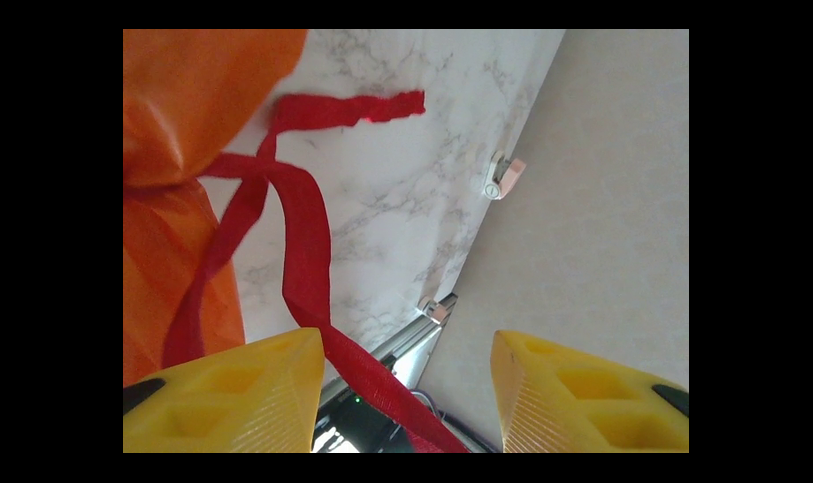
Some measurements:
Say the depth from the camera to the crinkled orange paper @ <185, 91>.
74 millimetres
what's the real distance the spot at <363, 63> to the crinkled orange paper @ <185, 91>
152 millimetres
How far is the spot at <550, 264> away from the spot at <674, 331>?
195 millimetres
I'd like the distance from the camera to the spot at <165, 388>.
63 millimetres
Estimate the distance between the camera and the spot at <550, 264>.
587 millimetres
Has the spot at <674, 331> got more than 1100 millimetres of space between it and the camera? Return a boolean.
False
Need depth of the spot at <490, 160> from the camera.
463 millimetres
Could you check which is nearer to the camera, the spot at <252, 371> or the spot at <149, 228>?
The spot at <252, 371>
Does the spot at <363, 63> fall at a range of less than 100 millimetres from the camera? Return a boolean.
False
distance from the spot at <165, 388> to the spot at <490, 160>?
450 millimetres
